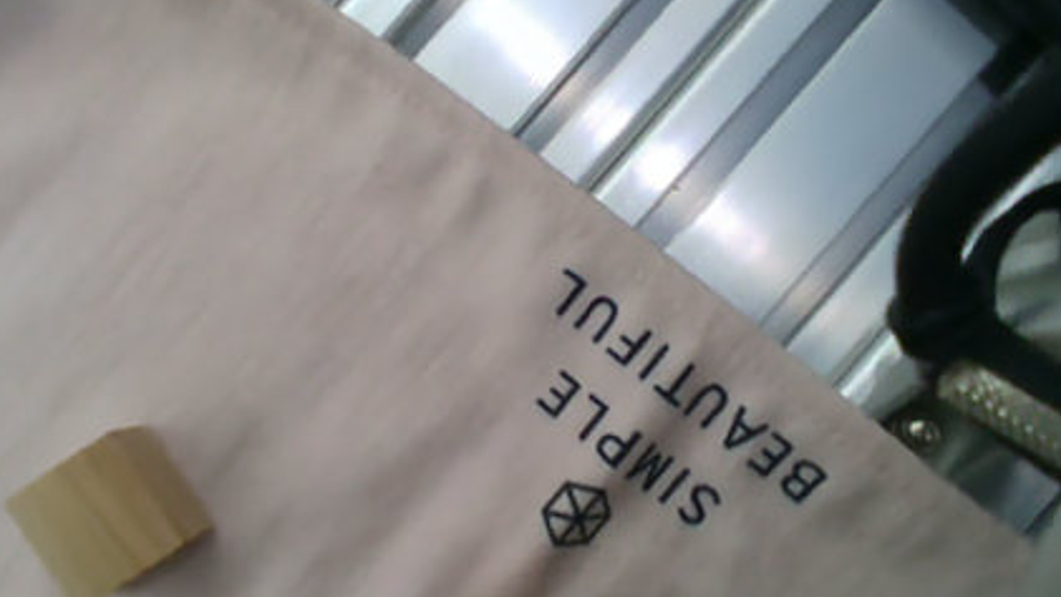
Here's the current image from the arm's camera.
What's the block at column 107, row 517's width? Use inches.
1.4 in

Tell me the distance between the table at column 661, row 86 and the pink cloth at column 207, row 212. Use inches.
4.6 in

